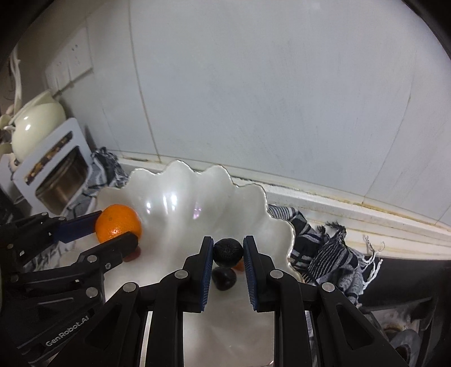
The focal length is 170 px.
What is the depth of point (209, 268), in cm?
9.0
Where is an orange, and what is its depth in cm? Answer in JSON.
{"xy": [118, 219], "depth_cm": 12.0}
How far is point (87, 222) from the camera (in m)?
0.114
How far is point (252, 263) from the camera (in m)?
0.088
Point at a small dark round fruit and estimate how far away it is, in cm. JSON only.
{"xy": [227, 250], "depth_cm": 11.3}
